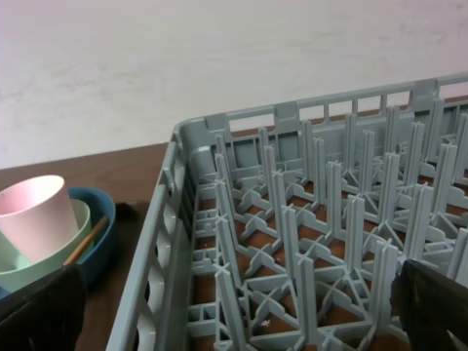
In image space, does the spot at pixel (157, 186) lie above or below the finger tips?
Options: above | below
above
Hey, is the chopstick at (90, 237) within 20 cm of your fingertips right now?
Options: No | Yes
No
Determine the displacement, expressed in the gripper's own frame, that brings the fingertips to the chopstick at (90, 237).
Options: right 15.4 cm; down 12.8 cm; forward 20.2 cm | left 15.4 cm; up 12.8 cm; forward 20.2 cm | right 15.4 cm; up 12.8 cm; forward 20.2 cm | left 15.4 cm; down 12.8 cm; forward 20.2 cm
left 15.4 cm; down 12.8 cm; forward 20.2 cm
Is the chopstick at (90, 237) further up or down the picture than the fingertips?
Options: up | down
up
